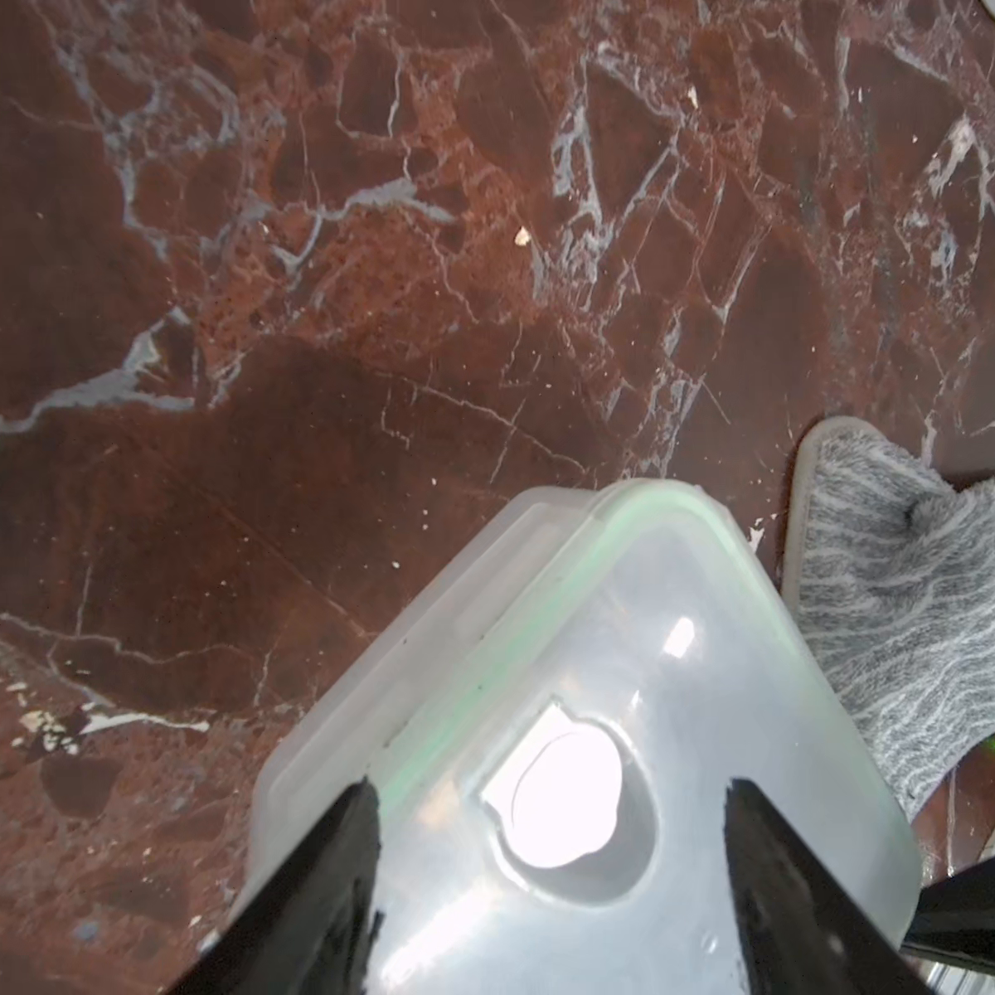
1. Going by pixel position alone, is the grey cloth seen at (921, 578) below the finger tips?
no
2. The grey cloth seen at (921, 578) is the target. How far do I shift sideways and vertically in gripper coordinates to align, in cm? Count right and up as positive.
[18.1, -7.0]
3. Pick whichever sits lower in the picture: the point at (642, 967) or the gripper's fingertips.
the point at (642, 967)
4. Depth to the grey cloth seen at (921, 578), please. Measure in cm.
27.4
